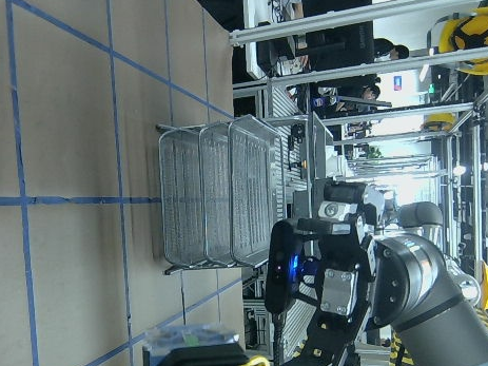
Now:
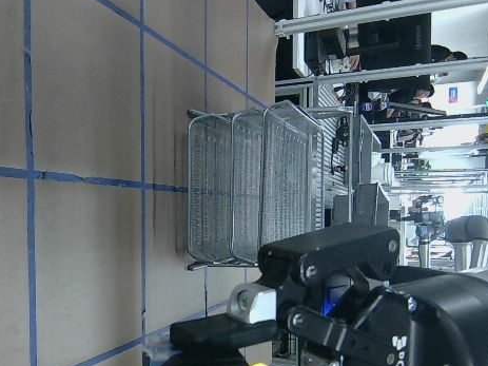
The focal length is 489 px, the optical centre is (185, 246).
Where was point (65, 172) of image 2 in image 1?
[53, 195]
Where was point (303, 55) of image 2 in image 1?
[255, 59]
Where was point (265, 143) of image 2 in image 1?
[230, 153]
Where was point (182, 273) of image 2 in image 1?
[161, 278]
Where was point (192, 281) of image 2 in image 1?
[170, 284]
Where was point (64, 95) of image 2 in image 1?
[48, 124]
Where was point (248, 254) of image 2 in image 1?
[219, 256]
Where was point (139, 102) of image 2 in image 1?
[113, 123]
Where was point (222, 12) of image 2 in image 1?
[181, 29]
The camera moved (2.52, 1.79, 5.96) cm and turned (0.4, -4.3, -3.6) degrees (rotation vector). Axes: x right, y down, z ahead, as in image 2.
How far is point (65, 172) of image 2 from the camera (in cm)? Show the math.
Same point in image 1: (53, 195)
Lens distortion: small
Without the rotation = (53, 195) rotated by (-0.4, 4.3, 3.6) degrees = (95, 192)
Parallax in x = 95 - 65 = 30 px
Pixels from centre = 95 - 185 = -90 px
Depth = (focal length * move right - pixels from centre * move ahead) / parallax = (489 * 2.52 - (-90) * 5.96) / 30 = (1232.28 - (-536.4)) / 30 = 1768.68 / 30 = 59.0 cm
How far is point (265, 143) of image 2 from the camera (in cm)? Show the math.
Same point in image 1: (230, 153)
Lens distortion: small
Without the rotation = (230, 153) rotated by (-0.4, 4.3, 3.6) degrees = (273, 160)
Parallax in y = 160 - 143 = 17 px
Pixels from centre = 160 - 246 = -86 px
Depth = (focal length * move down - pixels from centre * move ahead) / parallax = (489 * 1.79 - (-86) * 5.96) / 17 = (875.31 - (-512.56)) / 17 = 1387.87 / 17 = 81.6 cm
